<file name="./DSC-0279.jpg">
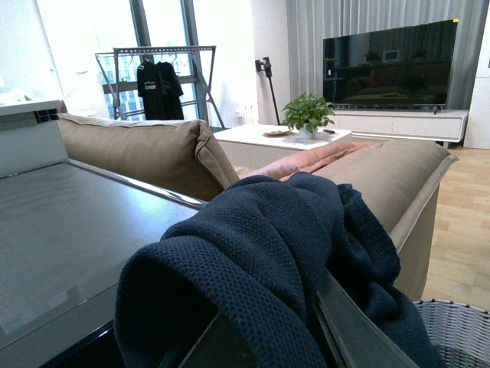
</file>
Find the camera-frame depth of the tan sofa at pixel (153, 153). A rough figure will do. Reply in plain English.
The camera is separated from the tan sofa at pixel (153, 153) by 28in.
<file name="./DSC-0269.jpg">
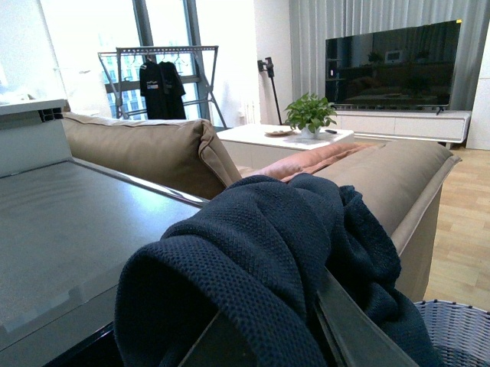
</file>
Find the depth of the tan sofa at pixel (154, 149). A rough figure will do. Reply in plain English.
The distance between the lens and the tan sofa at pixel (154, 149) is 28in.
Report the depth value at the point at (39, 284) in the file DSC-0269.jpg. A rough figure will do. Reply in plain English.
The point at (39, 284) in the file DSC-0269.jpg lies at roughly 9in from the camera.
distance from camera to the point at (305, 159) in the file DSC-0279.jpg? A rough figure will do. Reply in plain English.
The scene depth at the point at (305, 159) in the file DSC-0279.jpg is 43in.
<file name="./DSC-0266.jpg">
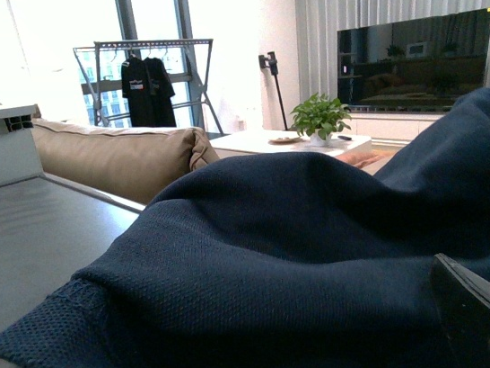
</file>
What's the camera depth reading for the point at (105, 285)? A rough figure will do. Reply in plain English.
The range from the camera to the point at (105, 285) is 3in.
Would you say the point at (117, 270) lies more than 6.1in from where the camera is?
No
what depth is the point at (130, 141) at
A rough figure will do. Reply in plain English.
The distance between the lens and the point at (130, 141) is 30in.
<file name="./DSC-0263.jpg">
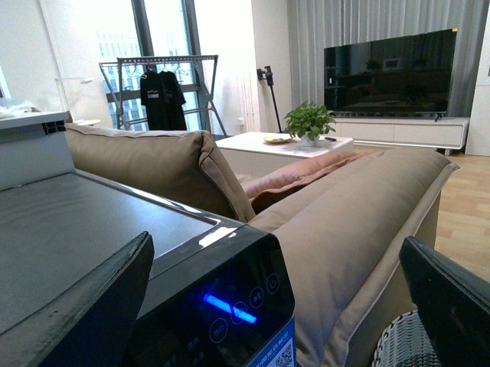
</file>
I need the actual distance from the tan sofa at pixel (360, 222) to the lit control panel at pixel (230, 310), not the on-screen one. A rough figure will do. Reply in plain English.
The direct distance between the tan sofa at pixel (360, 222) and the lit control panel at pixel (230, 310) works out to 17in.
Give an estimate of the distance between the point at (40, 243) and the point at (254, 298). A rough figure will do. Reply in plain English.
The point at (40, 243) and the point at (254, 298) are 9in apart.
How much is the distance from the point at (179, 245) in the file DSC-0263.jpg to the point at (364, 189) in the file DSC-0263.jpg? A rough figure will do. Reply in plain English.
The estimated distance from the point at (364, 189) in the file DSC-0263.jpg to the point at (179, 245) in the file DSC-0263.jpg is 22in.
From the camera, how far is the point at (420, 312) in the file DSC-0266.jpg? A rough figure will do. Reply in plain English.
Measured from the camera, the point at (420, 312) in the file DSC-0266.jpg is 4in away.
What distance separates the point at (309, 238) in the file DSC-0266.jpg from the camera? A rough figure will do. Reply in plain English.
The point at (309, 238) in the file DSC-0266.jpg has a depth from the camera of 5in.
